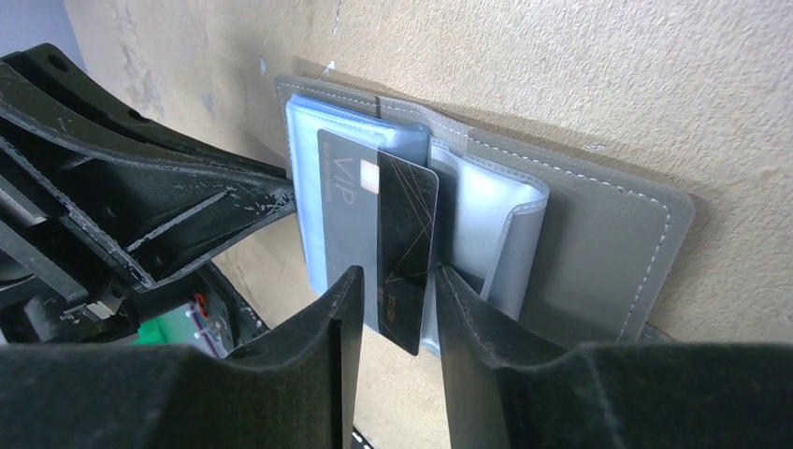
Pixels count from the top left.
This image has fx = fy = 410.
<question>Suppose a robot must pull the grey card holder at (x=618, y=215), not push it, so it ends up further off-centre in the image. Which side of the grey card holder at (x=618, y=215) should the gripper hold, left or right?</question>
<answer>right</answer>
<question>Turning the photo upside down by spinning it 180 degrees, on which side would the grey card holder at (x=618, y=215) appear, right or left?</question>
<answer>left</answer>
